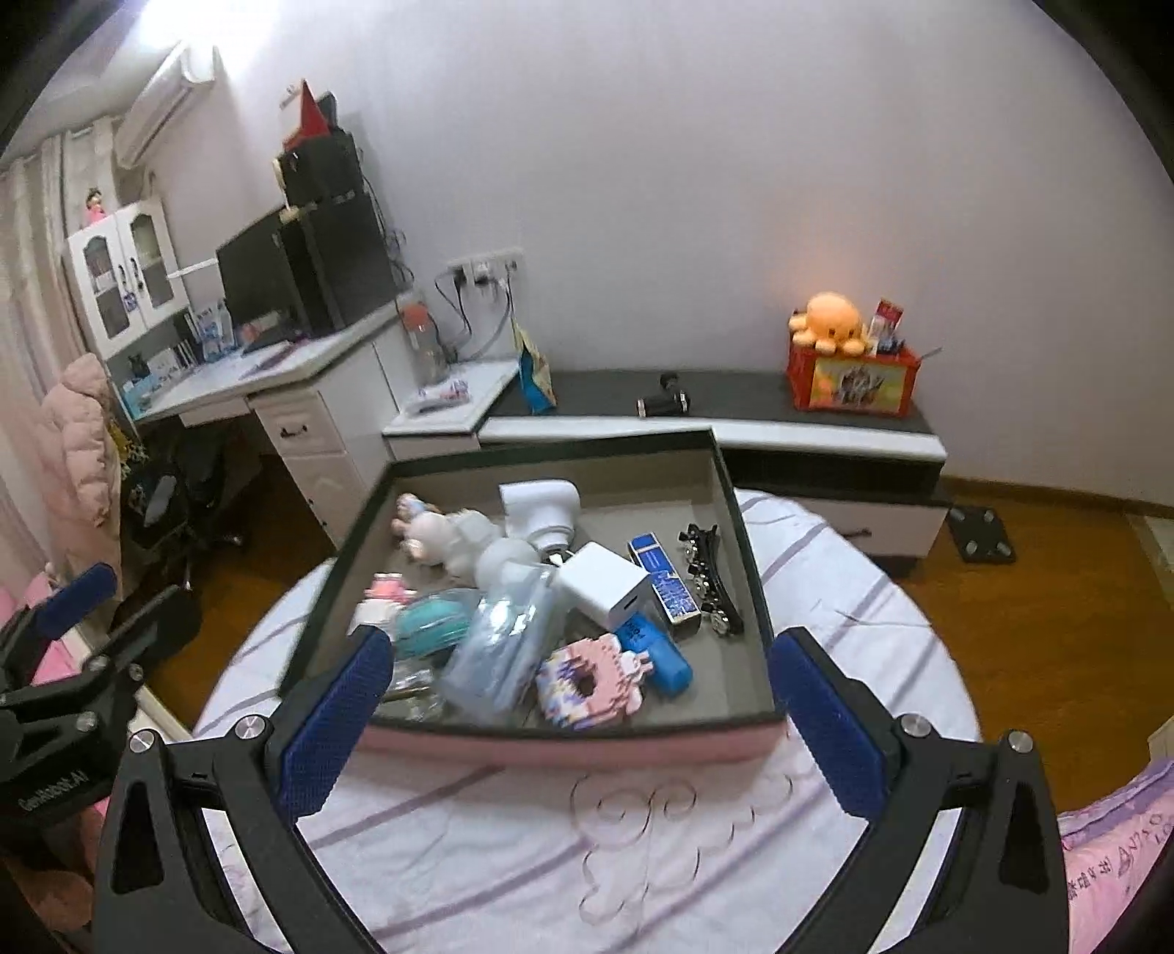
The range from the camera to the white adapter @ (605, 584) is 263 mm.
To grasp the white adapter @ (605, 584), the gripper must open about 53 mm.
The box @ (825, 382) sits 954 mm from the camera.
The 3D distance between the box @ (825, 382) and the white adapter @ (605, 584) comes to 967 mm.
